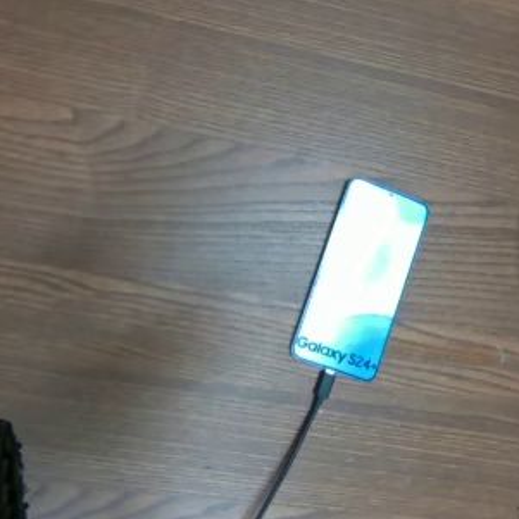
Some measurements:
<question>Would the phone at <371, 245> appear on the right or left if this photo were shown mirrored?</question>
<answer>left</answer>
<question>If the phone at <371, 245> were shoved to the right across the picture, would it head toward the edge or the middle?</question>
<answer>the edge</answer>
